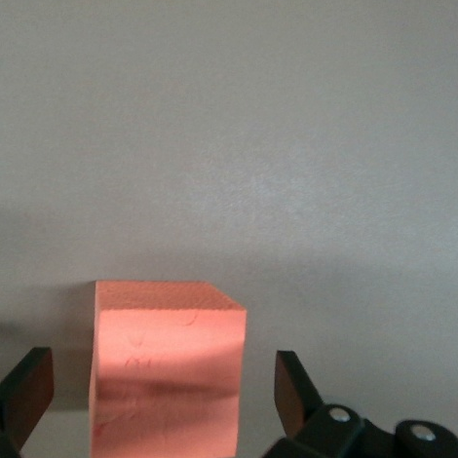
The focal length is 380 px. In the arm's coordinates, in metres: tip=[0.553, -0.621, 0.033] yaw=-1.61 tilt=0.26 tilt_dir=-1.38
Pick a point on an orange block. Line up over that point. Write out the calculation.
Orange block: at (168, 366)
Spot straight below the gripper: (164, 372)
Error right in the picture ≈ -0.002 m
Error up in the picture ≈ 0.011 m
Picture right, in the arm's axes = (cos(yaw), sin(yaw)) = (cos(-1.61), sin(-1.61)) = (-0.039, -0.999)
Picture up, in the arm's axes = (-sin(yaw), cos(yaw)) = (0.999, -0.039)
Move = error right × picture right + error up × picture up = -0.002 × (-0.039, -0.999) + 0.011 × (0.999, -0.039) = (0.011, 0.002) m
Goal = tip + move = (0.553, -0.621) + (0.011, 0.002) = (0.564, -0.619) m
Length of the move = √(0.011² + 0.002²) = 0.011 m
Lined up already (within 0.02 m)? 0.011 < 0.02, so yes
